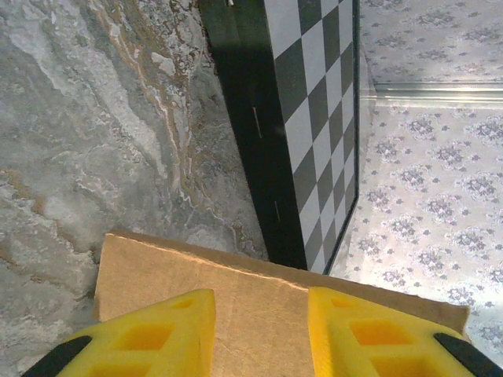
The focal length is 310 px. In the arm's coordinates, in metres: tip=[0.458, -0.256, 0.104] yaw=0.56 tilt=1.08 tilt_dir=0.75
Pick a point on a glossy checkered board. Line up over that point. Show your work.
Glossy checkered board: pixel (311, 35)
Going straight down, the gripper lands at: (87, 244)
Offset right in the image ≈ 0.147 m
Offset up in the image ≈ 0.100 m
Image right, in the arm's axes = (cos(yaw), sin(yaw)) = (cos(0.56), sin(0.56)) = (0.847, 0.531)
Image up, in the arm's axes = (-sin(yaw), cos(yaw)) = (-0.531, 0.847)
Move = offset right × image right + offset up × image up = 0.147 × (0.847, 0.531) + 0.100 × (-0.531, 0.847) = (0.071, 0.163) m
New position = tip + move = (0.458, -0.256) + (0.071, 0.163) = (0.529, -0.093) m
Distance to move = √(0.071² + 0.163²) = 0.178 m
Lined up before the move (within 0.02 m)? 0.178 ≥ 0.02, so no
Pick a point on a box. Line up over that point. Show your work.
Box: pixel (261, 296)
Going straight down, the gripper lands at: (87, 244)
Offset right in the image ≈ 0.013 m
Offset up in the image ≈ -0.008 m
Image right, in the arm's axes = (cos(yaw), sin(yaw)) = (cos(0.56), sin(0.56)) = (0.847, 0.531)
Image up, in the arm's axes = (-sin(yaw), cos(yaw)) = (-0.531, 0.847)
Move = offset right × image right + offset up × image up = 0.013 × (0.847, 0.531) + (-0.008) × (-0.531, 0.847) = (0.015, 0.000) m
New position = tip + move = (0.458, -0.256) + (0.015, 0.000) = (0.473, -0.256) m
Distance to move = √(0.015² + 0.000²) = 0.015 m
Lined up before the move (within 0.02 m)? 0.015 < 0.02, so yes
